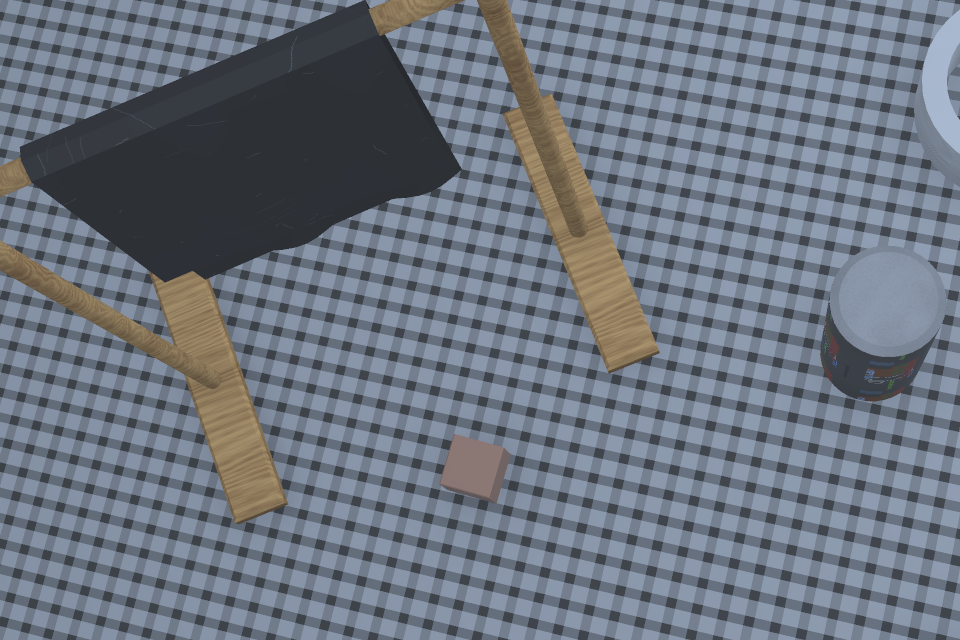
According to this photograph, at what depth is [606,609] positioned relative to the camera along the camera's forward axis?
3.053 feet

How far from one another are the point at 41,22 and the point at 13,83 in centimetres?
4.1

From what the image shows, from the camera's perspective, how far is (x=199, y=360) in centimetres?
98.2

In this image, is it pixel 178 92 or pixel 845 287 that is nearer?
pixel 178 92

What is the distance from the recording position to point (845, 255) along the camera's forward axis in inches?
37.42

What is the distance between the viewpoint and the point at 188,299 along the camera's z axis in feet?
3.250

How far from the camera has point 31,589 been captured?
3.220 ft

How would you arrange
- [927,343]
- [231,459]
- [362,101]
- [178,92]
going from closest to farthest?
[178,92]
[362,101]
[927,343]
[231,459]

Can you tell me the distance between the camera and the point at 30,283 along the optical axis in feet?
2.392

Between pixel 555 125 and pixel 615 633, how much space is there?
28.2 centimetres

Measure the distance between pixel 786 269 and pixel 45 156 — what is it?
1.506 feet

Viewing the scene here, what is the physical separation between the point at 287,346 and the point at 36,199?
0.181 meters

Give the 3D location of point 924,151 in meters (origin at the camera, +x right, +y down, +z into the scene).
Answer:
(0.243, -0.092, 0.956)

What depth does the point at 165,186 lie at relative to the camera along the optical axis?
2.224 ft

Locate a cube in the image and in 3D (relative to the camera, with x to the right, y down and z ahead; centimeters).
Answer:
[475, 468], at (-0.2, 7.9, 92.9)

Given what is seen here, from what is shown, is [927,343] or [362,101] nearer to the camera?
[362,101]

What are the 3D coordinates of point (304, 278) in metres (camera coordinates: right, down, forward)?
(-0.100, -0.024, 0.995)

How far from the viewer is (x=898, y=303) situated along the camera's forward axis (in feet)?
2.647
